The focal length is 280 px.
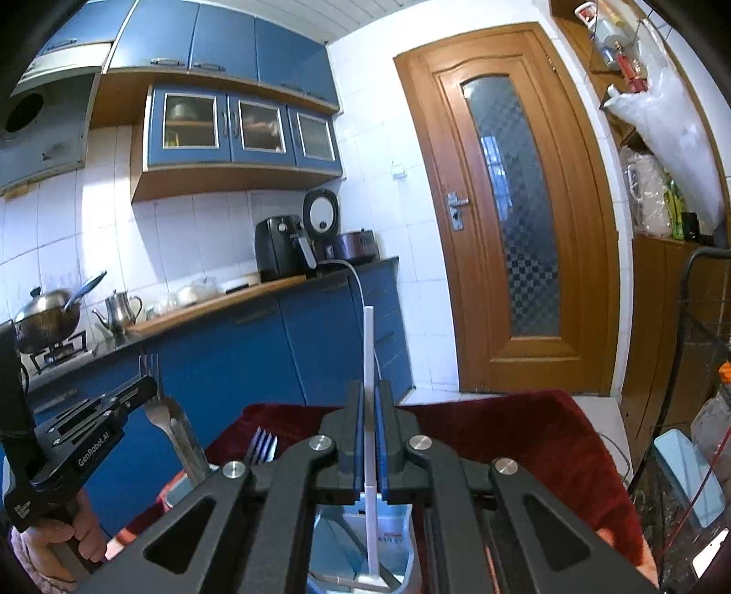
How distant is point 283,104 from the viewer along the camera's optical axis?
1080 millimetres

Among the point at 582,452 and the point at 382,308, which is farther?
the point at 382,308

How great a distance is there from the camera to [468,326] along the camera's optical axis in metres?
1.333

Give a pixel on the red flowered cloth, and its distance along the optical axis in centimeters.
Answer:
(526, 437), 28.5 centimeters

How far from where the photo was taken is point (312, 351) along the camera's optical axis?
39.35 inches

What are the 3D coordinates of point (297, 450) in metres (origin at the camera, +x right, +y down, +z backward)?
(-0.021, 0.040, -0.075)

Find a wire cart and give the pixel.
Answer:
(684, 366)

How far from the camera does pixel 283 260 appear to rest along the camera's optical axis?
1127 mm

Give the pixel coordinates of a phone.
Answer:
[688, 475]

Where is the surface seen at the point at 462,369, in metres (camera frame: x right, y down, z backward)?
(0.515, 0.282, -1.424)

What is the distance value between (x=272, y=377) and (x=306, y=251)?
0.541 metres

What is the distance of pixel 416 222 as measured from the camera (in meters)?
1.355

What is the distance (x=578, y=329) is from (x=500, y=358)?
16.97 inches

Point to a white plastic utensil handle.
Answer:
(369, 366)

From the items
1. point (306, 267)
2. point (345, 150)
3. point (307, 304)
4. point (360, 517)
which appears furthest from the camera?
point (345, 150)

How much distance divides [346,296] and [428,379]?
30.11 inches

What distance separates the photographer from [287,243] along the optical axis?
3.722 ft

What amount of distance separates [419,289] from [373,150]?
81.4cm

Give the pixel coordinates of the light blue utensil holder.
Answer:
(401, 562)

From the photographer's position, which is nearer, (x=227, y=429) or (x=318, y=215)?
(x=227, y=429)

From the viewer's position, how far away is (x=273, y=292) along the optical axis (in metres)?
0.837

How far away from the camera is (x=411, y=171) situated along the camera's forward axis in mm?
1274
